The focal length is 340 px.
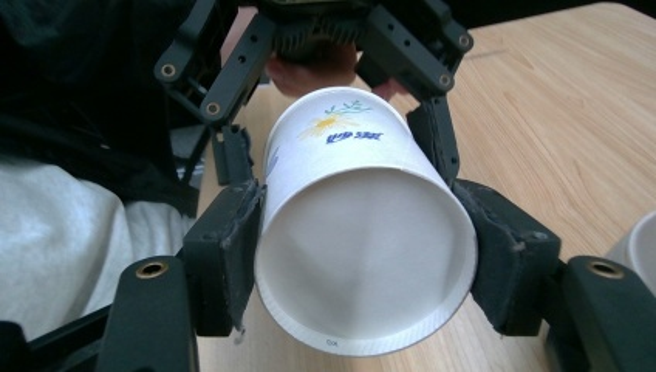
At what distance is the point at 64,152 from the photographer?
0.900ft

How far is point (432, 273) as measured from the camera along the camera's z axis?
8.1 centimetres

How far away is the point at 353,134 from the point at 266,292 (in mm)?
44

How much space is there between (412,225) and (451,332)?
0.585 ft

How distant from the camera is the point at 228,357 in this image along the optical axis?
0.750 feet

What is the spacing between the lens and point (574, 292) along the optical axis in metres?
0.06

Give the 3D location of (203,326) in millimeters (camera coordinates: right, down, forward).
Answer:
(-26, 30, 72)

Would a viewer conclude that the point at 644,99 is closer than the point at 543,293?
No

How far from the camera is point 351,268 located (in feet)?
0.26

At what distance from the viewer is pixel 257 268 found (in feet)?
0.26

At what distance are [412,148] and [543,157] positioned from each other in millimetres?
284

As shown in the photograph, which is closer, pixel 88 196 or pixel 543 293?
pixel 543 293

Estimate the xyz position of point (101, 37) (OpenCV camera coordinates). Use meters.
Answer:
(-0.178, -0.118, 0.264)

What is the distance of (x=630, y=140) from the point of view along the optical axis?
1.010 feet

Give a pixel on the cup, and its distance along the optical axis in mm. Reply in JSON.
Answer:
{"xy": [364, 262], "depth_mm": 80}

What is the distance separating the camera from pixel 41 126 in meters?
0.26

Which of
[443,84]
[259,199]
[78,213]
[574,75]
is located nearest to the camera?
[259,199]

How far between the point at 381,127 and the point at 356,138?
0.01 meters
